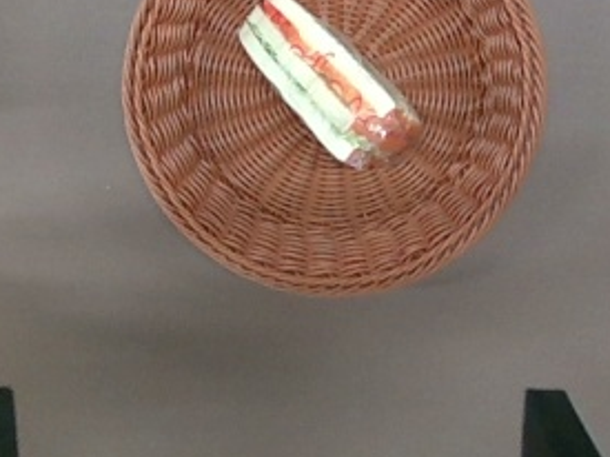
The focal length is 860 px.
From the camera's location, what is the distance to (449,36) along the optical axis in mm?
587

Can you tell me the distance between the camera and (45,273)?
0.658 metres

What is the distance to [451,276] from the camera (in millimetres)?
651

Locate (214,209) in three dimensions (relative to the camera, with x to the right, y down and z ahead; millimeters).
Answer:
(-62, -14, 597)

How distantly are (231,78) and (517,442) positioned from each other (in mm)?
382

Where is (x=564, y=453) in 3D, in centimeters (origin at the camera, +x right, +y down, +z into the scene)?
(3.7, 3.2, 12.6)

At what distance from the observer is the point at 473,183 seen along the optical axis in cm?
58.8

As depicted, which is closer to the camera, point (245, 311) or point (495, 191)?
point (495, 191)

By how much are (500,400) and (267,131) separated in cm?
28.1

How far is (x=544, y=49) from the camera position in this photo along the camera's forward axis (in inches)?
23.70

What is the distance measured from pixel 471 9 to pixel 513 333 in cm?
25.0

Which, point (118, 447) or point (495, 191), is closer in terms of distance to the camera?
point (495, 191)

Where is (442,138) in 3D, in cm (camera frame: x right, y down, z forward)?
(9.8, -6.4, 60.5)

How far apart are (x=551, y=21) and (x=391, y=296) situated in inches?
9.20

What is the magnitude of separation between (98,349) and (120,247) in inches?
3.23

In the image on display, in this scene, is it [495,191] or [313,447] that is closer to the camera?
[495,191]

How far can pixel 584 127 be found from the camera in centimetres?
62.0

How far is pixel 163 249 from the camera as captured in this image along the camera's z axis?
650 millimetres

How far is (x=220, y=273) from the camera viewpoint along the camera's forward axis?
65.3 centimetres

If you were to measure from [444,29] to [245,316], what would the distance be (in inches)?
10.17

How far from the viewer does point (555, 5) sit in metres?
0.597
